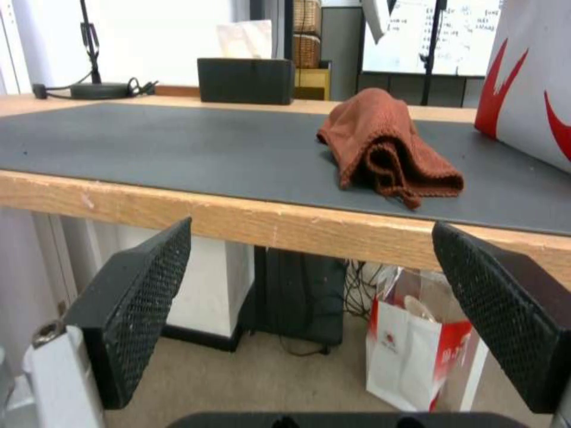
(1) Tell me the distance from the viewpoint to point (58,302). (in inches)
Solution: 41.5 inches
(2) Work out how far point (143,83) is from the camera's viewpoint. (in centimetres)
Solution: 96.5 centimetres
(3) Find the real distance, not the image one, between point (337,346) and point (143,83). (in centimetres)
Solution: 102.7 centimetres
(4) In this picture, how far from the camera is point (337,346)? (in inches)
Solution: 45.9 inches
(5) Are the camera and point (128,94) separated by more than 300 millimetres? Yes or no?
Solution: Yes
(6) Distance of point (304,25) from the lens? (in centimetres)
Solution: 226.1 centimetres
